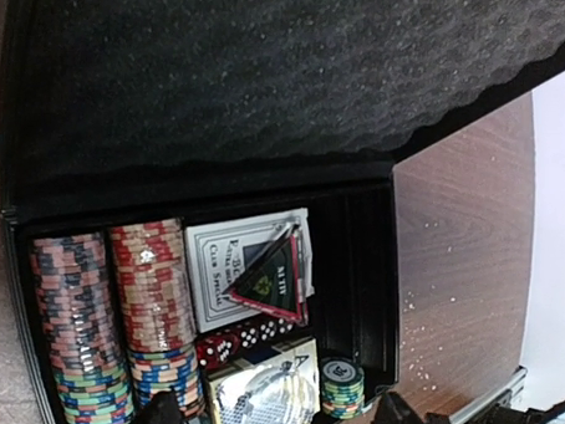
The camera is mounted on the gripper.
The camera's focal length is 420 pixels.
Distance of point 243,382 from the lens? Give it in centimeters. 26.0 centimeters.
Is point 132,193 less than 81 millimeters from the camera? No.
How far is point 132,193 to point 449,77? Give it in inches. 7.3 inches.
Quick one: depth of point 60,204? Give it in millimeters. 176 millimeters.
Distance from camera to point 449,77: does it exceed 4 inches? Yes.
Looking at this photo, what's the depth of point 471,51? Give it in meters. 0.191 meters.
